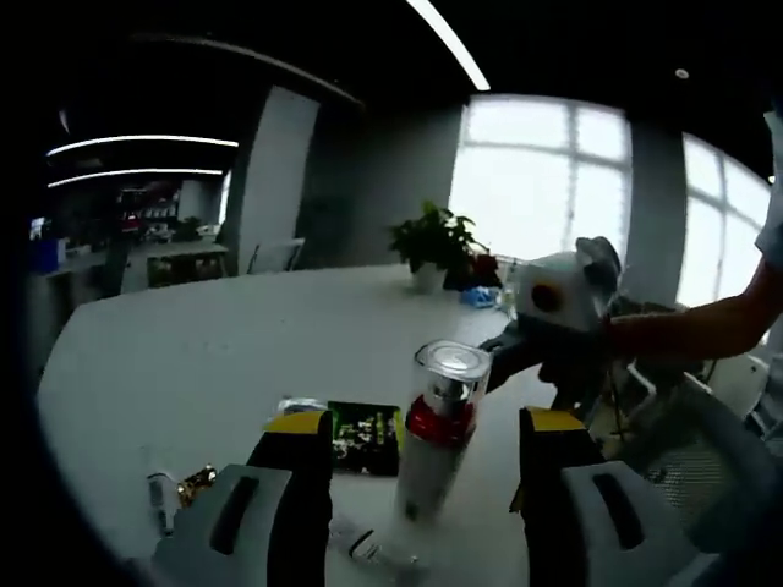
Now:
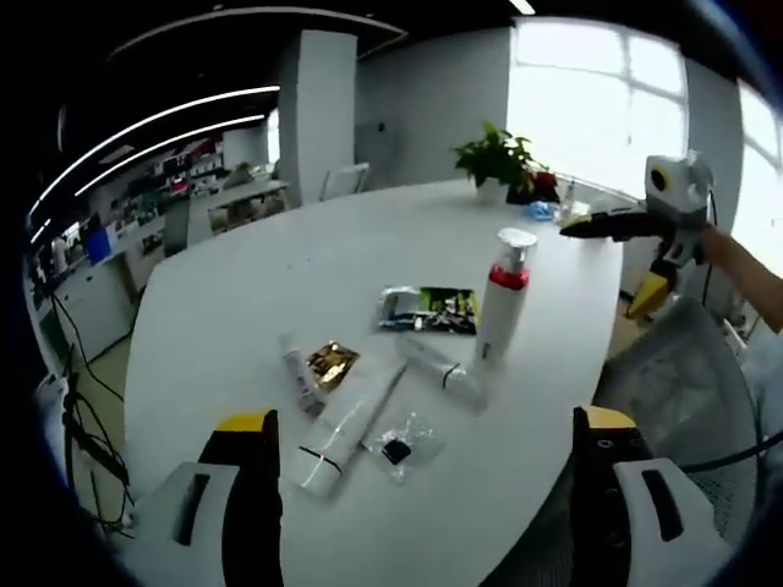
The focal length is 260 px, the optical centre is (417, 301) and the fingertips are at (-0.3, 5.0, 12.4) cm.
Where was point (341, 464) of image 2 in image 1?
out of view
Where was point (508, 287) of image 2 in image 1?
[441, 445]
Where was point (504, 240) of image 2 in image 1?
[433, 368]
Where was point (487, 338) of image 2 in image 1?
[412, 495]
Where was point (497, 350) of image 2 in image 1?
[426, 515]
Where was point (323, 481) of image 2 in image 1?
out of view
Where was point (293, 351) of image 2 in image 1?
[159, 473]
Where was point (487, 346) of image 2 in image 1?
[414, 507]
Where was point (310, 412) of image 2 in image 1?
out of view
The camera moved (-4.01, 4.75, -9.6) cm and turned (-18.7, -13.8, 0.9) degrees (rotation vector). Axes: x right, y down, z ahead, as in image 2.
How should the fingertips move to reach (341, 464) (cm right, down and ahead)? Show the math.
Same point in image 1: out of view, so can't triangulate
Estimated depth ≈ 18.5 cm
Right of the camera ≈ -6.6 cm
Down from the camera ≈ 14.0 cm
Offset = (right, down, depth) - fingertips = (-6.6, 14.0, 18.5) - (-0.3, 5.0, 12.4) = (-6.3, 9.0, 6.1) cm
Would closing now pinch that exact spot? no
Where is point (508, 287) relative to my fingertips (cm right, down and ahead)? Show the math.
Same point in image 1: (441, 445)
Lens distortion: too large to triangulate
Estimated depth ≈ 23.5 cm
Right of the camera ≈ 8.6 cm
Down from the camera ≈ -1.3 cm
Offset = (right, down, depth) - fingertips = (8.6, -1.3, 23.5) - (-0.3, 5.0, 12.4) = (8.9, -6.3, 11.1) cm
Would closing now pinch that exact spot? no
